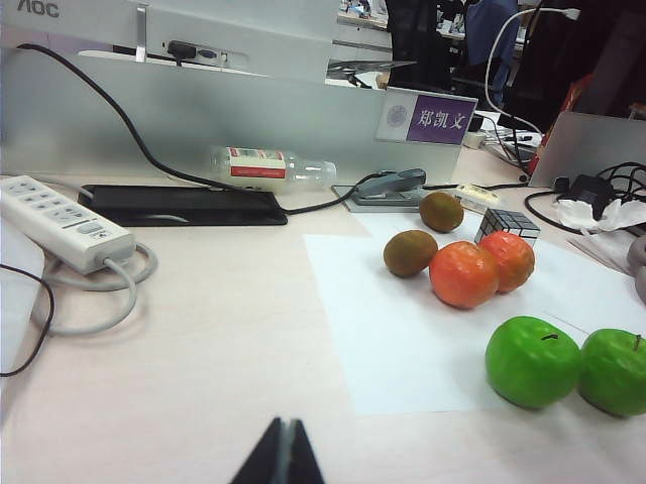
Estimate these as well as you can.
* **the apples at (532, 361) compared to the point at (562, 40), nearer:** The apples at (532, 361).
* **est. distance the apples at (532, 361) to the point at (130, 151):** 58.4 cm.
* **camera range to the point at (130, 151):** 66.4 cm.
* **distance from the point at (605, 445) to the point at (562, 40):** 90.9 cm.
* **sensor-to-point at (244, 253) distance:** 56.2 cm.
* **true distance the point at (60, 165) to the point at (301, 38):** 42.9 cm.
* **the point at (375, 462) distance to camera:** 35.1 cm.
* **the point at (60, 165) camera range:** 64.3 cm.
